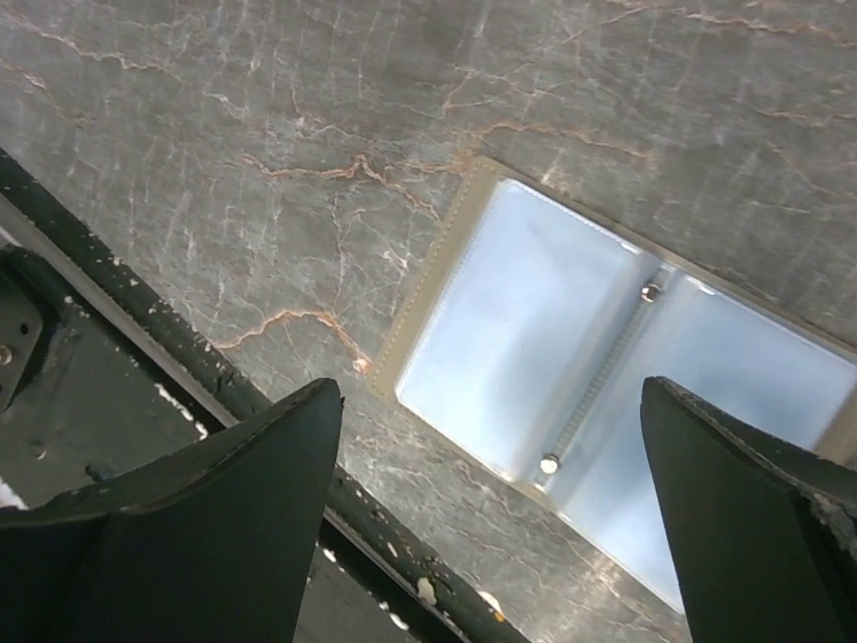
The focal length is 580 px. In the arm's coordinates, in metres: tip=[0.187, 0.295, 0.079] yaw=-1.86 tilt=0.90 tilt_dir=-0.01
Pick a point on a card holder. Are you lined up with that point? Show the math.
Card holder: at (555, 311)
Where the gripper would land if lowered straight down: (546, 366)
Gap right in the image ≈ 0.003 m
Gap up in the image ≈ 0.020 m
Image right, in the arm's axes = (cos(yaw), sin(yaw)) = (cos(-1.86), sin(-1.86)) = (-0.285, -0.958)
Image up, in the arm's axes = (-sin(yaw), cos(yaw)) = (0.958, -0.285)
Move = gap right * image right + gap up * image up = 0.003 * (-0.285, -0.958) + 0.020 * (0.958, -0.285) = (0.018, -0.009) m
Goal = tip + move = (0.187, 0.295) + (0.018, -0.009) = (0.205, 0.286) m
Distance to move = sqrt(0.018^2 + (-0.009)^2) = 0.02012 m
Lined up (within 0.02 m)? 0.02012 >= 0.02, so no
